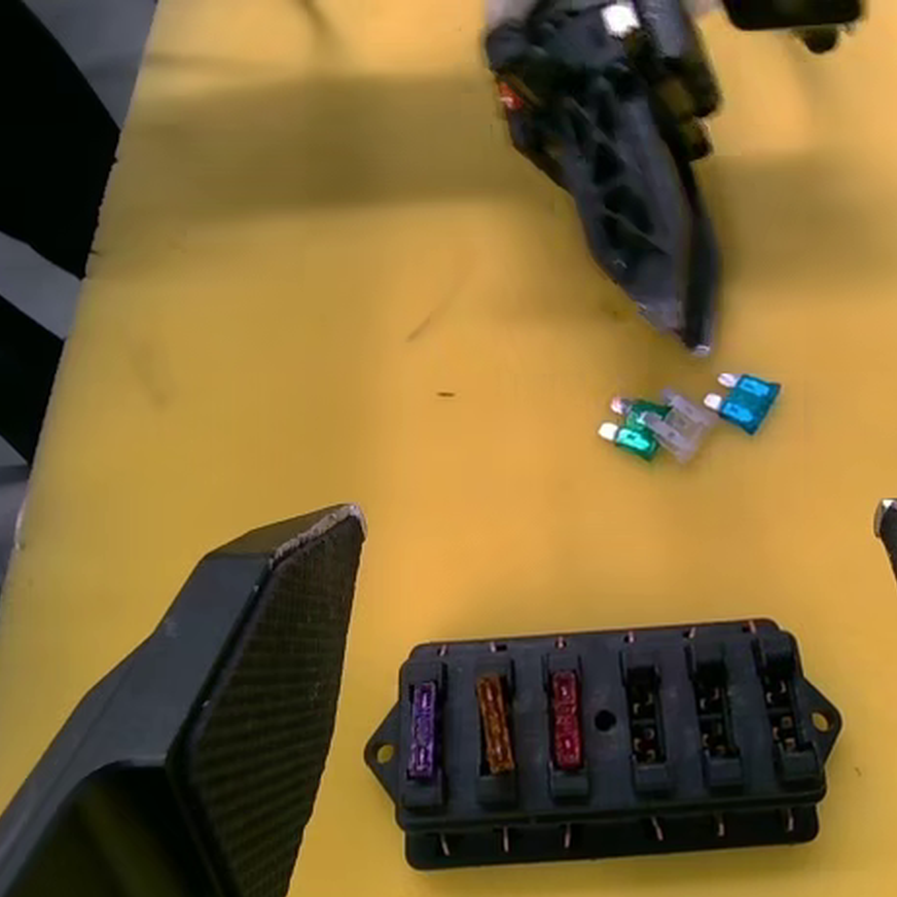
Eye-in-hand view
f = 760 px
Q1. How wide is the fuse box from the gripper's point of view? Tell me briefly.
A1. It measures about 1.9 in.

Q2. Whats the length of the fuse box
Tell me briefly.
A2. Probably 4.4 in.

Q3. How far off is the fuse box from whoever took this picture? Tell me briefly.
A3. Close to 6.4 in.

